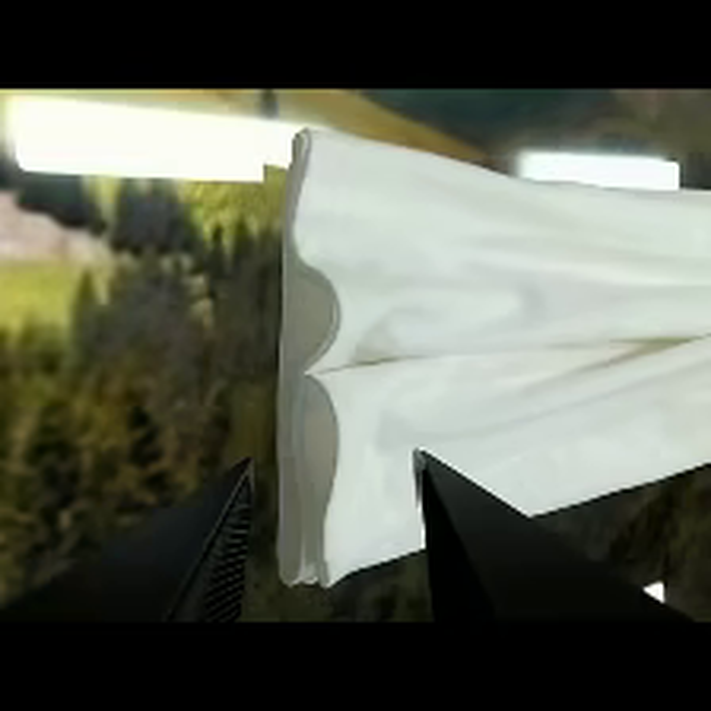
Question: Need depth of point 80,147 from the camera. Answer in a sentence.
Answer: Point 80,147 has a depth from the camera of 9.6 in.

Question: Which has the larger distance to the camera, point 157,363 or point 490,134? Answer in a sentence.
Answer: Between point 157,363 and point 490,134, the greater distance from the camera belongs to point 490,134.

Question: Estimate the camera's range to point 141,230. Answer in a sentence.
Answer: Point 141,230 is at a depth of 10.2 in.

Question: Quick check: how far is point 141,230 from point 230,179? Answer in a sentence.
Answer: The estimated distance from point 230,179 to point 141,230 is 1.5 in.

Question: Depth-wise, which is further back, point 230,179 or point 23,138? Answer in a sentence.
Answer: Comparing point 230,179 with point 23,138, the object at greater depth is point 230,179.

